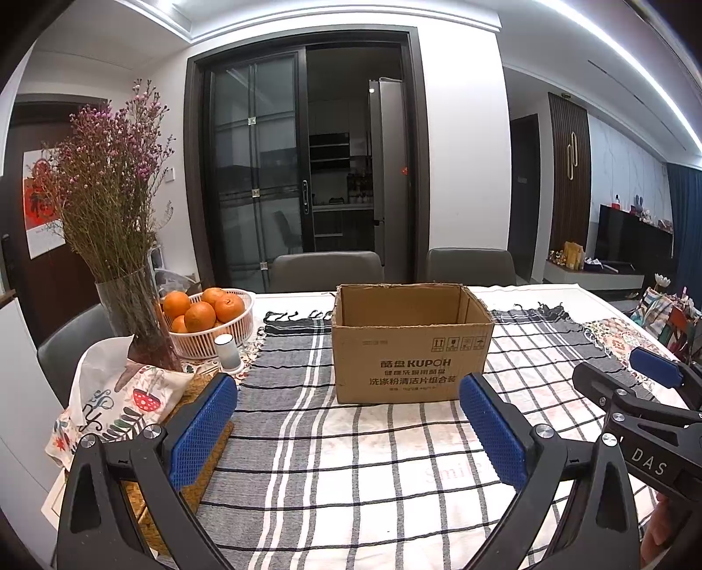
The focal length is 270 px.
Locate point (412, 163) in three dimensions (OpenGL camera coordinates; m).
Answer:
(0.406, 0.848, -1.512)

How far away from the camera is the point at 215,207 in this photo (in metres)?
1.627

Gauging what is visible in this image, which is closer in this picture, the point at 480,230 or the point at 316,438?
the point at 316,438

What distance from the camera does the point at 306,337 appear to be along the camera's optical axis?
2.000 ft

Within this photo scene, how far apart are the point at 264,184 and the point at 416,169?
3.140 ft

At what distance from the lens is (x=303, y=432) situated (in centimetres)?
36.1

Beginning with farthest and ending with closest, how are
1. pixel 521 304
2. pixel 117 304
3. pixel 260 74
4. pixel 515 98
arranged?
pixel 515 98
pixel 260 74
pixel 521 304
pixel 117 304

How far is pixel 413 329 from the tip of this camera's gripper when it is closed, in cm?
22.9

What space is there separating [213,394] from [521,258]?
3707mm

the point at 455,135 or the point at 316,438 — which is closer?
the point at 316,438

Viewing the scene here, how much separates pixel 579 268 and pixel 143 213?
3257 mm

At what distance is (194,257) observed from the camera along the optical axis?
5.439 ft

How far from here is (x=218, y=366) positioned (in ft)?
1.666

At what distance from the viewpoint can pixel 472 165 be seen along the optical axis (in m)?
1.405

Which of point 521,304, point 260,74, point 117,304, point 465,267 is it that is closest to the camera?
point 117,304

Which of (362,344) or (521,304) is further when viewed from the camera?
(521,304)

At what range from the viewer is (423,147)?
1377 millimetres

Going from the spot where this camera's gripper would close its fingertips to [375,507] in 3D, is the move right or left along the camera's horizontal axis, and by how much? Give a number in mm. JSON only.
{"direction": "right", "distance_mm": 33}

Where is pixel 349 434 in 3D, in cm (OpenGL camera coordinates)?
(0.2, -19.8, -35.7)

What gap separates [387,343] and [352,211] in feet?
10.910

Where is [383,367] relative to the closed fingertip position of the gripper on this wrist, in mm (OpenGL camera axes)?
(50, -64, -243)

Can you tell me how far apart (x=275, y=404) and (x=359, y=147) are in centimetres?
354.3

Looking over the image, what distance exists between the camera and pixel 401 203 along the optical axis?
1737mm

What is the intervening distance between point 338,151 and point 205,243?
2417 millimetres

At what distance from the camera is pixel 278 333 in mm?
628

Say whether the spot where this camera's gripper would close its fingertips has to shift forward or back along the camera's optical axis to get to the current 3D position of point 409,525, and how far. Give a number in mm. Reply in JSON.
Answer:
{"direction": "forward", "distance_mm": 87}

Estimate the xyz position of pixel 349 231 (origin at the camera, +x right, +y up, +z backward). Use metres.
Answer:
(0.020, 0.889, -3.535)
